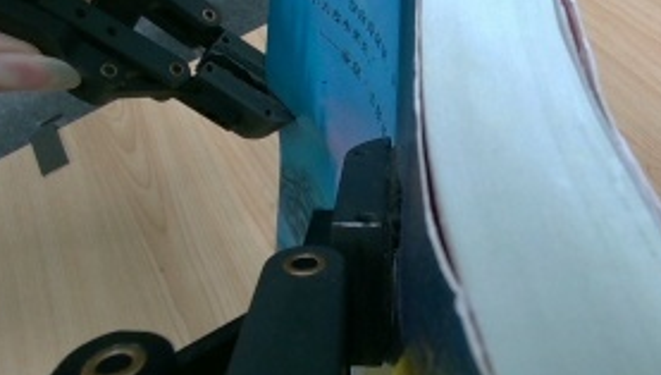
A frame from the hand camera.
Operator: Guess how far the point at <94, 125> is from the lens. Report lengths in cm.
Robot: 43.1 cm
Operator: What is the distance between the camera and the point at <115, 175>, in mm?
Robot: 401 mm
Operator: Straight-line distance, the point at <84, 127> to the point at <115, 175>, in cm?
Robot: 6.2 cm
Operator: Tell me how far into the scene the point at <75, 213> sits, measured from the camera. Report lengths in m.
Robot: 0.391 m
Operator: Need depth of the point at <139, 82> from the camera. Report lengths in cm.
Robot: 18.6 cm
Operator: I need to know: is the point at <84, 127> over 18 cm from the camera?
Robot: Yes
